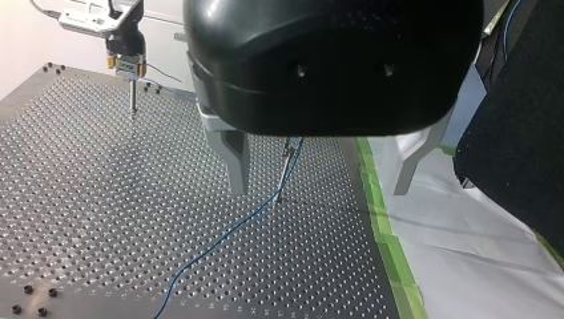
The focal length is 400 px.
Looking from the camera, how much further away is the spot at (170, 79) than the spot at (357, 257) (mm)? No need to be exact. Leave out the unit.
810
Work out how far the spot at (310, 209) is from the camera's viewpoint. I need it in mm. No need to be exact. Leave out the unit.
804
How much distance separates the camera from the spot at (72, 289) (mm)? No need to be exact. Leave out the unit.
543
